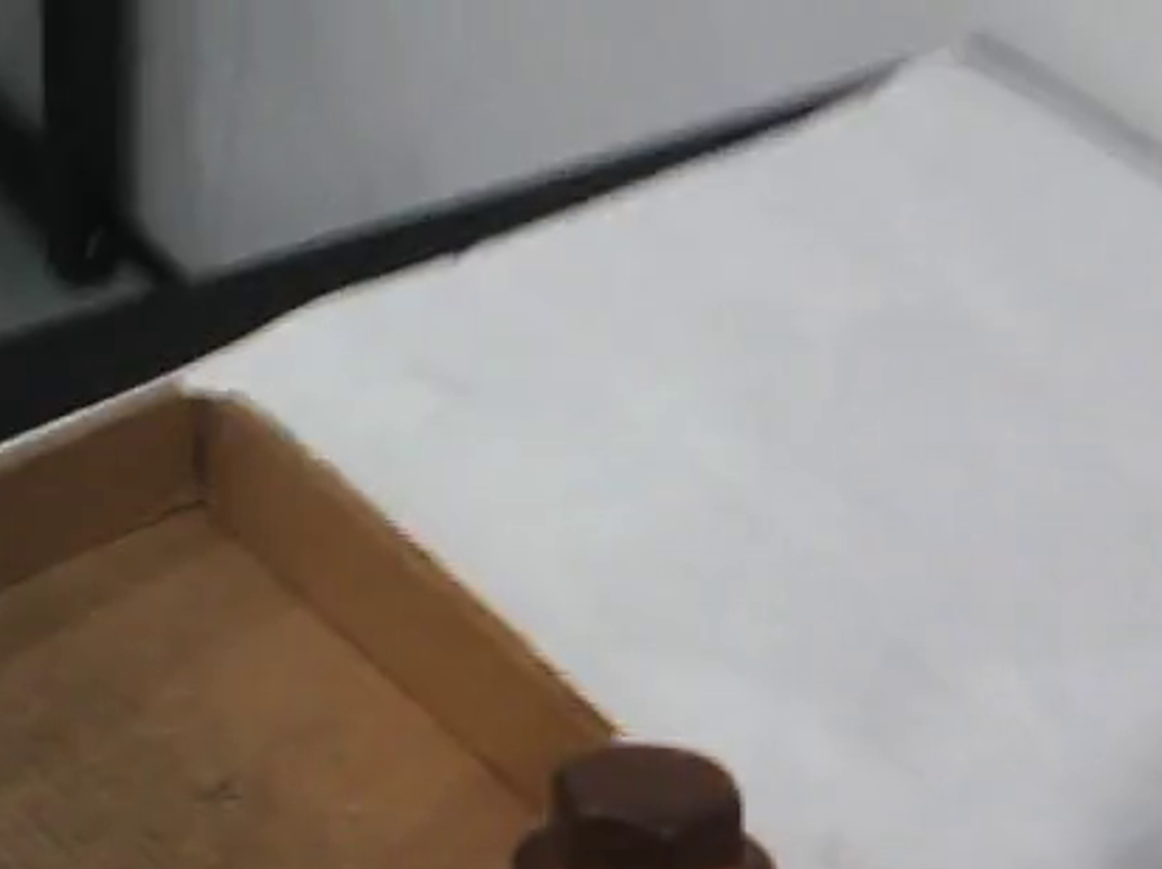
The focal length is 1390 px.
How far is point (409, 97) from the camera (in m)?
1.096
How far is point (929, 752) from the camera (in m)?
0.410
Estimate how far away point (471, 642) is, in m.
0.345
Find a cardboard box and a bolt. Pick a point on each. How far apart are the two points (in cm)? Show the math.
Cardboard box: pixel (119, 760), depth: about 33.3 cm
Bolt: pixel (645, 811), depth: about 10.4 cm
Gap across the image: about 12.2 cm
Depth gap = 33.3 - 10.4 = 22.9 cm
Total distance = sqrt(gap across the image^2 + depth gap^2) = sqrt(12.2^2 + 22.9^2) = 25.9 cm
